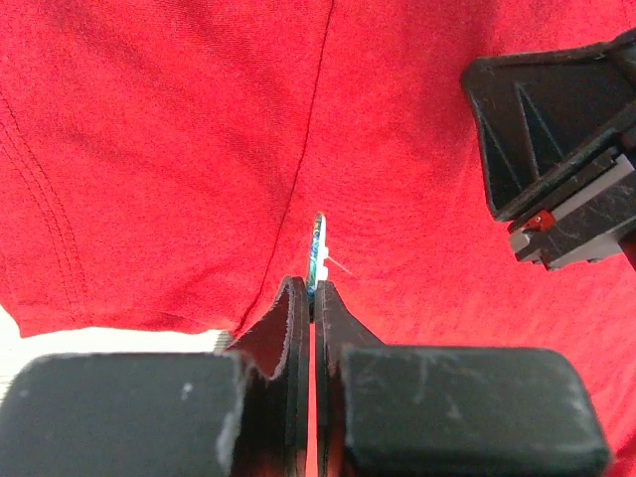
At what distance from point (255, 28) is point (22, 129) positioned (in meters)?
0.094

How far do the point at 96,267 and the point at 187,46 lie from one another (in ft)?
0.324

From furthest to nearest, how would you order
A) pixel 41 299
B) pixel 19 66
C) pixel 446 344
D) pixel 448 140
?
pixel 446 344 → pixel 448 140 → pixel 41 299 → pixel 19 66

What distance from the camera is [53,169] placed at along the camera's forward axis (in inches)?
5.84

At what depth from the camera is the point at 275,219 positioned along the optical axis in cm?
18.3

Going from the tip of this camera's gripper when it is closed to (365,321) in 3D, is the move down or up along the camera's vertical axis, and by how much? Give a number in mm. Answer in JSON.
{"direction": "down", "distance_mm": 28}

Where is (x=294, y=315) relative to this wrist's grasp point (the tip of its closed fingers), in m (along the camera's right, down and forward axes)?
(-0.003, 0.002, -0.045)

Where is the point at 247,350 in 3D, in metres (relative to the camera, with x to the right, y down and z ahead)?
(-0.015, 0.023, 0.080)

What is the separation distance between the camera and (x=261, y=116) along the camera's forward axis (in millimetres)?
162

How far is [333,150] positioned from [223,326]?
0.101 m

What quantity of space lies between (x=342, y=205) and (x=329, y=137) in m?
0.034

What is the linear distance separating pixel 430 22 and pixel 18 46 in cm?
15.7

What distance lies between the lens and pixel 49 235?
0.157 meters

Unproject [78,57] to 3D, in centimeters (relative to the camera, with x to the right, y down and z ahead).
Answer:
(-8.5, -6.5, 13.6)

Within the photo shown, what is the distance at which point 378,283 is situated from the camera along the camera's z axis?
21.7 cm

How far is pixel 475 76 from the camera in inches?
6.75

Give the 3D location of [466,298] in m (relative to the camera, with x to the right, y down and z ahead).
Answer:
(0.091, 0.036, 0.241)

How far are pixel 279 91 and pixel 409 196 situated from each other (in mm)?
84

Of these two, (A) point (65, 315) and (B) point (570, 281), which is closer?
(A) point (65, 315)

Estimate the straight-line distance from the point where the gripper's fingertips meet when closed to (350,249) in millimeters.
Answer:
58

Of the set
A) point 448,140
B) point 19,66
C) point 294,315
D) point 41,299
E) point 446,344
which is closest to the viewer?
point 294,315

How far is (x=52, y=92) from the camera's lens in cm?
13.9

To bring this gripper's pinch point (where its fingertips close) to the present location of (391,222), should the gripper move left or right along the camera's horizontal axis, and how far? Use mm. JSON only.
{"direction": "right", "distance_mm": 41}

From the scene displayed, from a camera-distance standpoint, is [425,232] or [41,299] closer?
[41,299]

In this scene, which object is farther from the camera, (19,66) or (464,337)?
(464,337)

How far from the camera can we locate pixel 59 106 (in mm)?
141

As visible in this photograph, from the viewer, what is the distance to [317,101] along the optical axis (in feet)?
0.545
